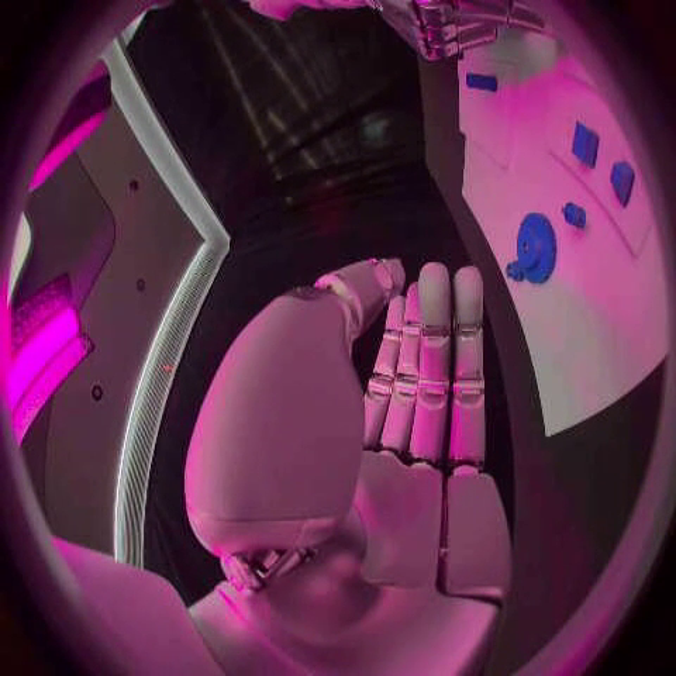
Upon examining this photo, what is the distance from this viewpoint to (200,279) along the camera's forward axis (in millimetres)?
1538

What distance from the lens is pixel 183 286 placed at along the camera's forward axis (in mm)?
1380

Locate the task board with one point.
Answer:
[620,310]

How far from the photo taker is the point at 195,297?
1.47 m

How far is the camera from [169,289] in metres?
1.28

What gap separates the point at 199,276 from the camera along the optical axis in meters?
1.53

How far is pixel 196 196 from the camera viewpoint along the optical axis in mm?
1515

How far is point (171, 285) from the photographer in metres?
1.29

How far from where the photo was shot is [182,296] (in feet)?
4.46
